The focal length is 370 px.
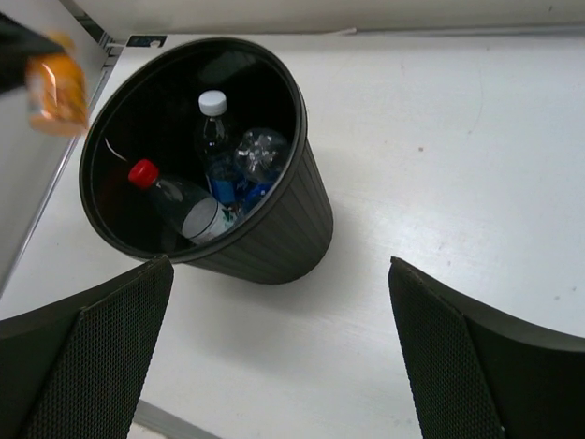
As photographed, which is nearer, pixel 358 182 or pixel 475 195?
pixel 475 195

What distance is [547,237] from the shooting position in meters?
0.47

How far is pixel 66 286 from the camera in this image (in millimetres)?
674

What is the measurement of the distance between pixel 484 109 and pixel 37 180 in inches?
35.96

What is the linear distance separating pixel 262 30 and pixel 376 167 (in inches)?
15.92

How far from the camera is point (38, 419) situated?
0.07 metres

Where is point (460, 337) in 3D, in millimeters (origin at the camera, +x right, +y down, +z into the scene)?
(40, 28, 86)

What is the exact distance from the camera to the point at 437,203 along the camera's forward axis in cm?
52.4

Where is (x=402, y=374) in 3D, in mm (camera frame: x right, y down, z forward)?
(140, 198, 460)

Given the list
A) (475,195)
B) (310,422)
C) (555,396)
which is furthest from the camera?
(475,195)

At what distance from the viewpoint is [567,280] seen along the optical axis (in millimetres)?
443

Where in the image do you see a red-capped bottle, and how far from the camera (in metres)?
[159, 186], 0.438 metres

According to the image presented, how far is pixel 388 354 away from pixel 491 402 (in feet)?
1.42

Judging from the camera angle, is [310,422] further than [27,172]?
No

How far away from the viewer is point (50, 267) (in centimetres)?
70.2

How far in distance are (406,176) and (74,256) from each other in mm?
618

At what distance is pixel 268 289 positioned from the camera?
55.4cm

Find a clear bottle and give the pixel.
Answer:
(259, 153)

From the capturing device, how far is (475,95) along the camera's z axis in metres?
0.56

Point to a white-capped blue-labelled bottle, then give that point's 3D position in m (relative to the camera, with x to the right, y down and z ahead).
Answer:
(218,149), at (-0.093, -0.088, 0.462)
